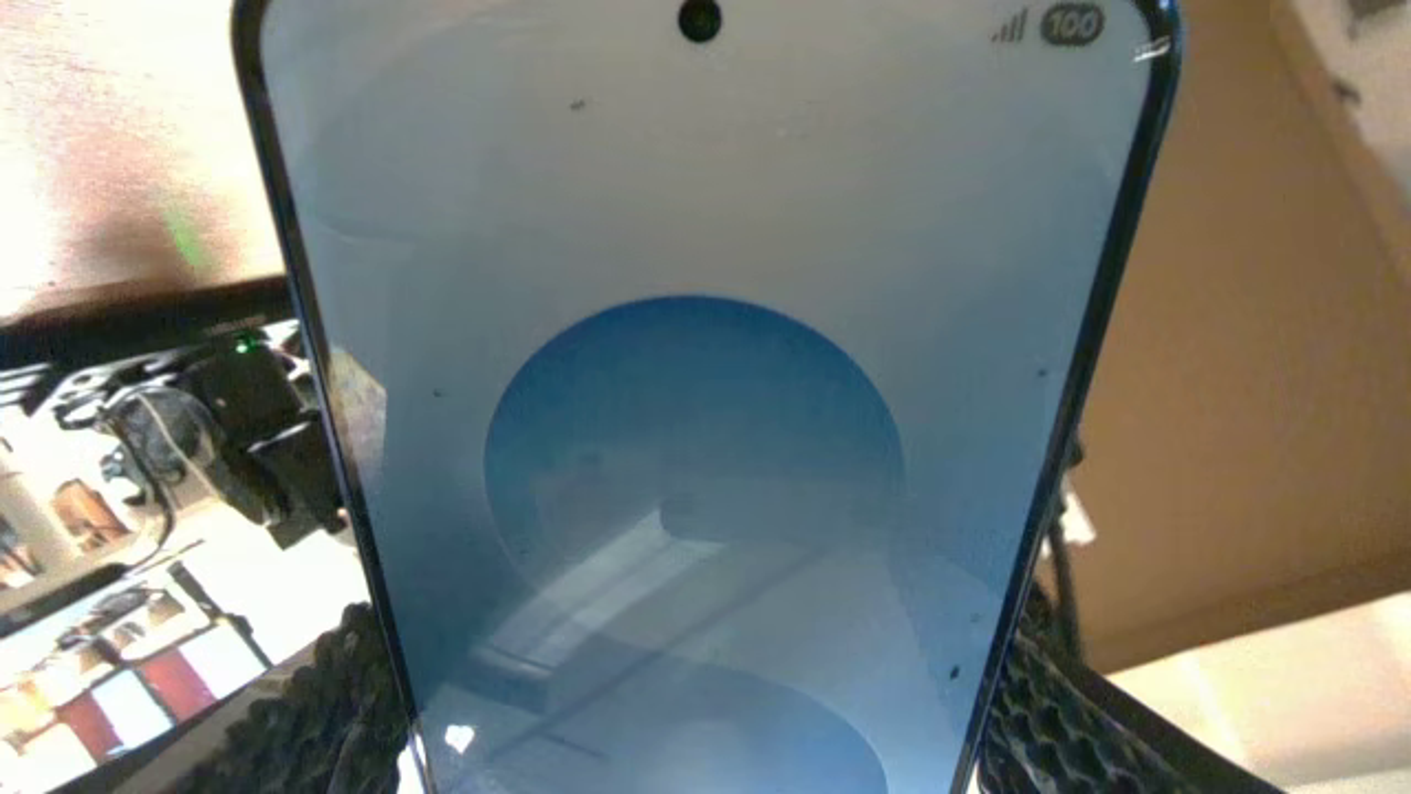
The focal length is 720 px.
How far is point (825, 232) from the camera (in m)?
0.06
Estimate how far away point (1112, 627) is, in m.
0.86
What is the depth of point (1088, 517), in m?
0.83
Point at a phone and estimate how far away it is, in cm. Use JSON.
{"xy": [708, 239], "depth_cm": 6.1}
